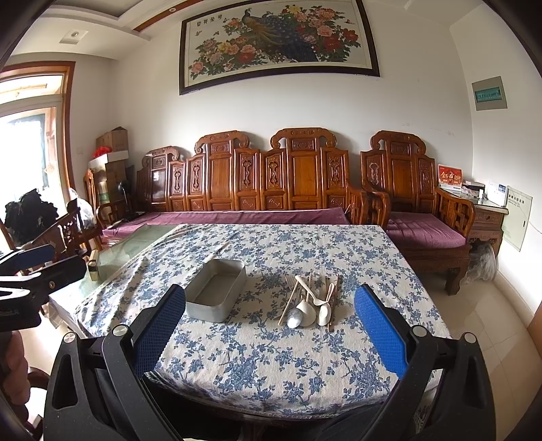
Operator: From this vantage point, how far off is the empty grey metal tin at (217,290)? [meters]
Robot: The empty grey metal tin at (217,290) sits about 0.564 m away.
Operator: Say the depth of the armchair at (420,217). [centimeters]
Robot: That's 124.5 cm.
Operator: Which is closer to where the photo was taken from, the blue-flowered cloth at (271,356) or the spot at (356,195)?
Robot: The blue-flowered cloth at (271,356).
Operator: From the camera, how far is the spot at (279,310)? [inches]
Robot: Looks like 18.9 in.
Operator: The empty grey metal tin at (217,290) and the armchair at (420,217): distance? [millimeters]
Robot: Best guess: 1454 mm.
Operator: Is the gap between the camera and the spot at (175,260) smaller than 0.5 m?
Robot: No
